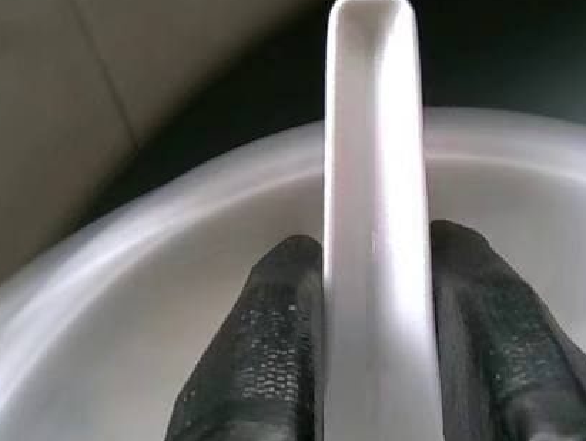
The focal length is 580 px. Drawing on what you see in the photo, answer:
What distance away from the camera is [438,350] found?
84 millimetres

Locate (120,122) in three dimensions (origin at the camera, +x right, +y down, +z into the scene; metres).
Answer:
(-0.088, -0.051, 0.301)

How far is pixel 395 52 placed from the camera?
0.105 m

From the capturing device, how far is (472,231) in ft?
0.321

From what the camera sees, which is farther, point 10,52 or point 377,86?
point 10,52

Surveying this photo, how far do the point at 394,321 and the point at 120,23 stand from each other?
0.218 metres

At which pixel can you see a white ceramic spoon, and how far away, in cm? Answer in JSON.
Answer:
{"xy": [369, 90], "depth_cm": 10.4}

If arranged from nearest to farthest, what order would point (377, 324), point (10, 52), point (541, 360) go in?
1. point (541, 360)
2. point (377, 324)
3. point (10, 52)

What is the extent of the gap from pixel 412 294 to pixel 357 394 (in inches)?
0.67

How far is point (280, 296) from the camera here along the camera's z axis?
7.9 cm

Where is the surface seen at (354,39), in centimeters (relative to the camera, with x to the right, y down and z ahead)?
(1.1, -3.3, 10.5)

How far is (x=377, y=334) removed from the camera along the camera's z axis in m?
0.089

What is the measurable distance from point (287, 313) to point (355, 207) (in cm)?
2.7

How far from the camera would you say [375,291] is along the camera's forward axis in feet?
0.298

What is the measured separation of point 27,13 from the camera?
9.29 inches

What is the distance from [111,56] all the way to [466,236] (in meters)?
0.220

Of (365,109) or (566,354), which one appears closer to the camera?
(566,354)

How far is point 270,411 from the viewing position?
5.9cm
